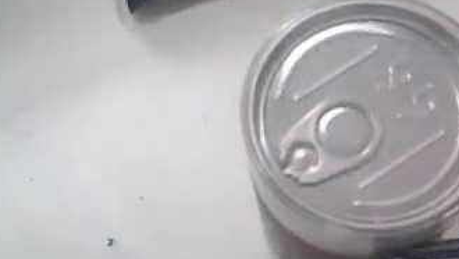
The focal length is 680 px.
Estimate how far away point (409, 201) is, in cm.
18.8
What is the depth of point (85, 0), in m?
0.345
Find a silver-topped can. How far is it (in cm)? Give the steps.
Pixel: (370, 98)
Edges: (292, 19), (435, 237)
Apparent span = sqrt((435 - 292)**2 + (237 - 19)**2) = 261 px
True span ~ 7.5 cm
Distance from the camera = focal length * true span / apparent span = 680 * 7.5 / 261 = 19.5 cm
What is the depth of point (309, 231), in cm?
19.5
